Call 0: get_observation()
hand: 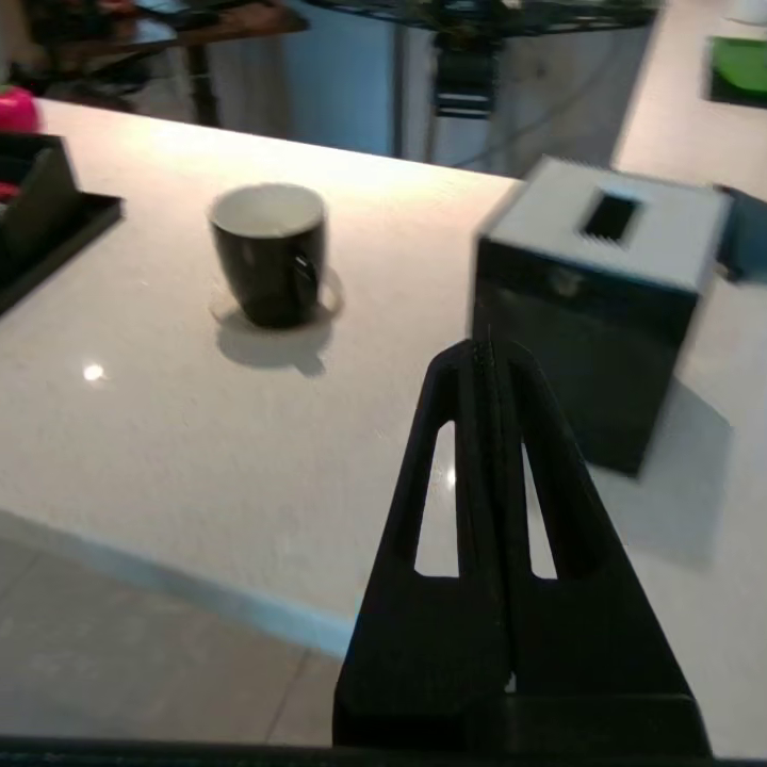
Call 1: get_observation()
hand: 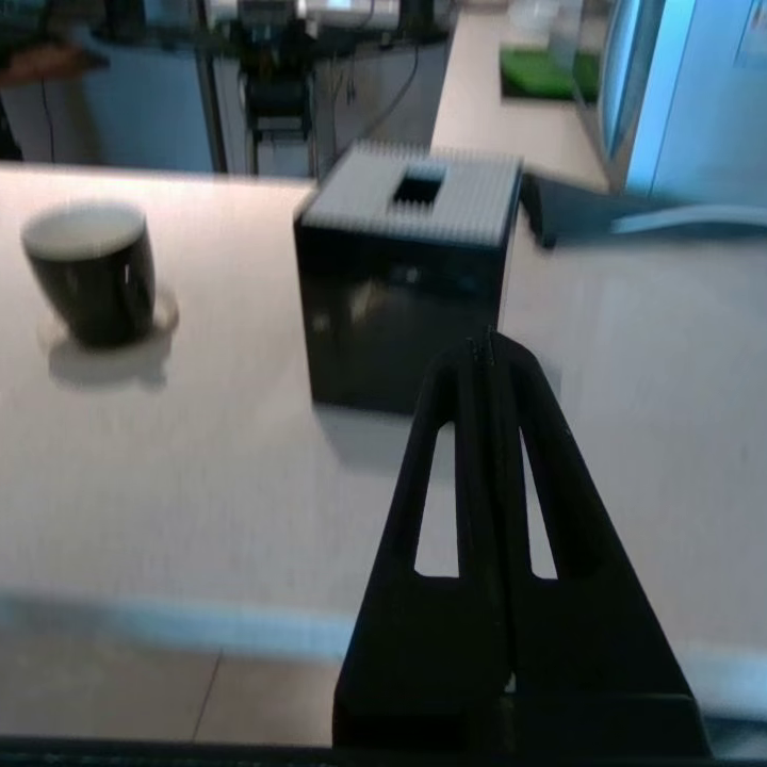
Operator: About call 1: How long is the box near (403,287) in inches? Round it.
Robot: 7in
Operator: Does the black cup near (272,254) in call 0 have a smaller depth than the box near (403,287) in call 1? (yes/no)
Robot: No
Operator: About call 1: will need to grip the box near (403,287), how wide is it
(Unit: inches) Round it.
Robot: 5in
